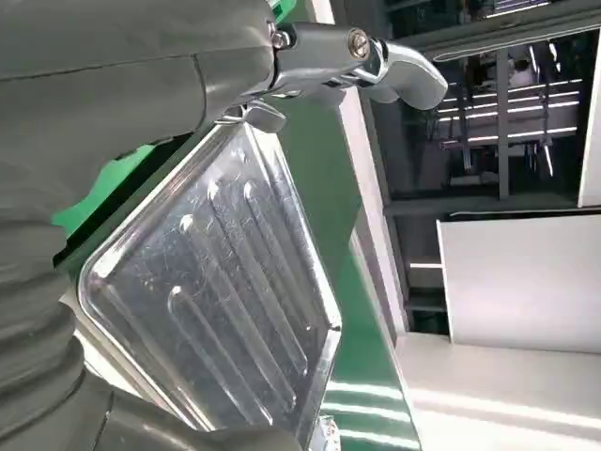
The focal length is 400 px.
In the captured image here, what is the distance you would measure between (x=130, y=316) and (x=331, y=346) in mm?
269

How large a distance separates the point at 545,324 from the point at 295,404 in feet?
8.439

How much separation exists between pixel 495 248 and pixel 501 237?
0.263 ft

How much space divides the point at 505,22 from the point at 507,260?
1282mm

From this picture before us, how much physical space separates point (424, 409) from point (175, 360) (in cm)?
270.0

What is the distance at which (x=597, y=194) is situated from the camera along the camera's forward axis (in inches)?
81.65

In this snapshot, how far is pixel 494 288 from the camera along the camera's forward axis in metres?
2.479

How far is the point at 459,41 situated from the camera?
2052 millimetres

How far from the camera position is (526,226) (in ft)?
7.410

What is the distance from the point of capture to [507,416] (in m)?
2.316

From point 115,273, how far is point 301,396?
0.813ft

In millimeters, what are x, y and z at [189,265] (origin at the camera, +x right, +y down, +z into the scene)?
(-70, 25, 252)

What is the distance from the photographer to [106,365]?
0.194 meters

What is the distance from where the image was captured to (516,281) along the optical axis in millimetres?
2402

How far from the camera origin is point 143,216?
0.216 metres

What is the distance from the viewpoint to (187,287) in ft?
0.815

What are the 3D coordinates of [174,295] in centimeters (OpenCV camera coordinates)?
(-7.5, 4.2, 23.6)

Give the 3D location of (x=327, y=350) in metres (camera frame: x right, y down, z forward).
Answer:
(0.028, 0.133, 0.425)
